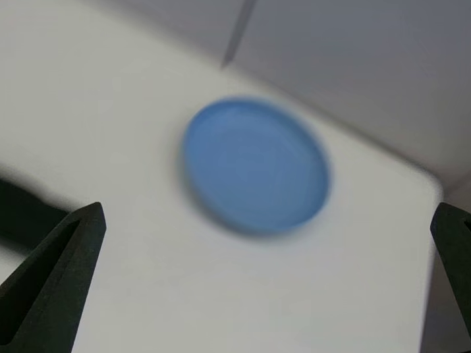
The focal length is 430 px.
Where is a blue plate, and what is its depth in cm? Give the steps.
Pixel: (257, 166)
Edge pixels: (186, 128), (321, 208)
Size in pixels = √((321 − 186)² + (208 − 128)²) = 157 px
Real size ≈ 19.9 cm
Distance from the camera = focal length × real size ÷ size in pixels = 430 × 19.9 ÷ 157 = 54.5 cm
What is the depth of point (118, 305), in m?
0.439
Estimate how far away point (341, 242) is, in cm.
56.6
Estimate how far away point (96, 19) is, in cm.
60.2
